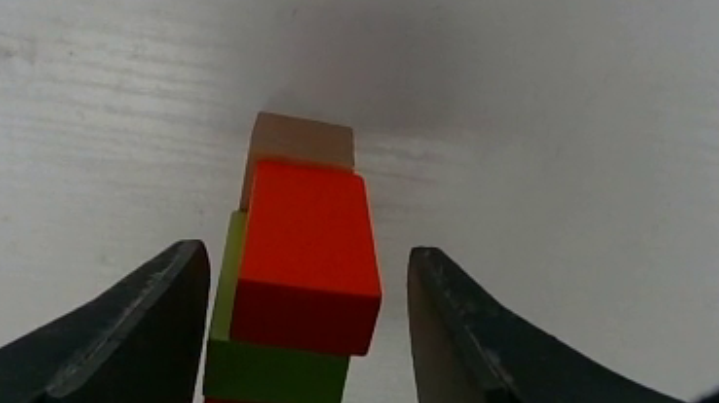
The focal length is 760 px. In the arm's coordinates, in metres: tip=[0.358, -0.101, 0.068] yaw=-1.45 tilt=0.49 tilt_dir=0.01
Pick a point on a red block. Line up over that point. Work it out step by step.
Red block: at (310, 283)
Where the gripper would land: (306, 260)
Error right in the picture ~ 0.000 m
Error up in the picture ~ 0.006 m (measured parallel to the ground, though from here the point appears below the landing spot)
Picture right, in the arm's axes = (cos(yaw), sin(yaw)) = (cos(-1.45), sin(-1.45)) = (0.121, -0.993)
Picture up, in the arm's axes = (-sin(yaw), cos(yaw)) = (0.993, 0.121)
Move = error right * picture right + error up * picture up = 0.000 * (0.121, -0.993) + 0.006 * (0.993, 0.121) = (0.006, 0.001) m
Goal = tip + move = (0.358, -0.101) + (0.006, 0.001) = (0.364, -0.100) m
Distance to move = sqrt(0.006**2 + 0.001**2) = 0.006 m
Already lined up (within 0.02 m)? 0.006 < 0.02, so yes
